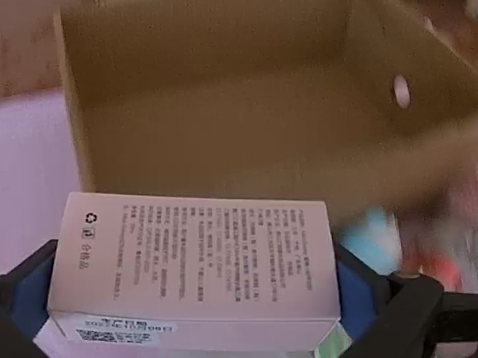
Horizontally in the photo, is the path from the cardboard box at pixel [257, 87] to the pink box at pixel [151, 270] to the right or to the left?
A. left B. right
A. left
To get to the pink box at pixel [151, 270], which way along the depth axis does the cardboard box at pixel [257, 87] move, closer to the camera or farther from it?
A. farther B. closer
B. closer
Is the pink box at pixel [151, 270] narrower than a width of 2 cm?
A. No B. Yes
A. No
